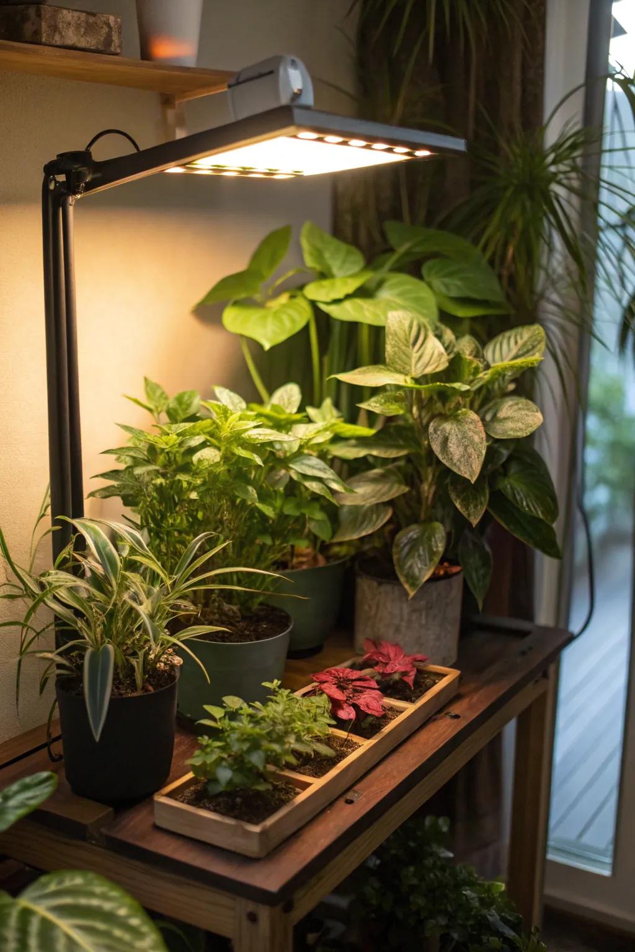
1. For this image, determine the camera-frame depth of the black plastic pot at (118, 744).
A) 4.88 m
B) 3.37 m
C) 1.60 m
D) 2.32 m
C
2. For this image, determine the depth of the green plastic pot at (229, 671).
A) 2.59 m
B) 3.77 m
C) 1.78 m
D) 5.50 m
C
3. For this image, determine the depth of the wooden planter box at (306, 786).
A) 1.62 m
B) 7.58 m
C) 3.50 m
A
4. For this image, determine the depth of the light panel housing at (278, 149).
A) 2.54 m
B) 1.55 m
B
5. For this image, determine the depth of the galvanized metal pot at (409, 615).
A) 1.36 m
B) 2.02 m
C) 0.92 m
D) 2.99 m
B
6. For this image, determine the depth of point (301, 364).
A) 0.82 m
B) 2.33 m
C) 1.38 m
B
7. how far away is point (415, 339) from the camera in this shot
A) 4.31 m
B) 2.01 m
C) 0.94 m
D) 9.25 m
B
